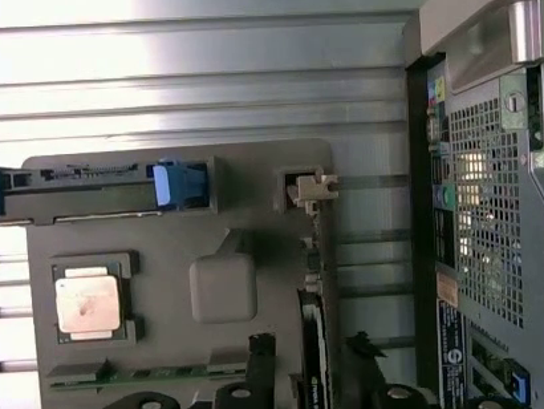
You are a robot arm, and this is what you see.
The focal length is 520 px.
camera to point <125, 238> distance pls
37.4 cm.
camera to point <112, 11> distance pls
37.2 cm.
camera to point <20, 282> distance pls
38.4 cm.
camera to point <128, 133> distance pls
37.8 cm.
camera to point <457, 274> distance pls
32.6 cm.
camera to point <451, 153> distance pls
32.0 cm.
